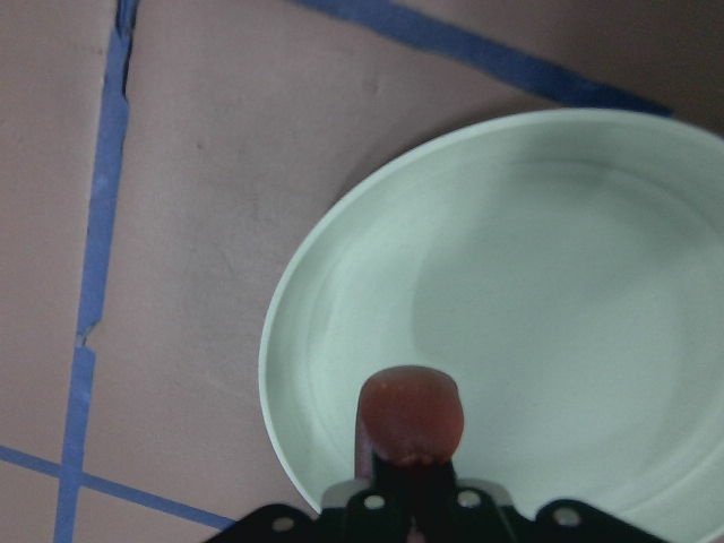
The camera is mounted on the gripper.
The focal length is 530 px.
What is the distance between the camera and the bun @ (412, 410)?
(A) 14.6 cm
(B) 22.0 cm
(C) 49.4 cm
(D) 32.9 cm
(A) 14.6 cm
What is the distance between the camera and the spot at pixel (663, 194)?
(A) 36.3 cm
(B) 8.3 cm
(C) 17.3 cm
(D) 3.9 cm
(C) 17.3 cm
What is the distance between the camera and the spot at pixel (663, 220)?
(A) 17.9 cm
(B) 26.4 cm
(A) 17.9 cm
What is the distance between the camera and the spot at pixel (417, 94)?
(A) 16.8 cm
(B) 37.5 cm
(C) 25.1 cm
(A) 16.8 cm
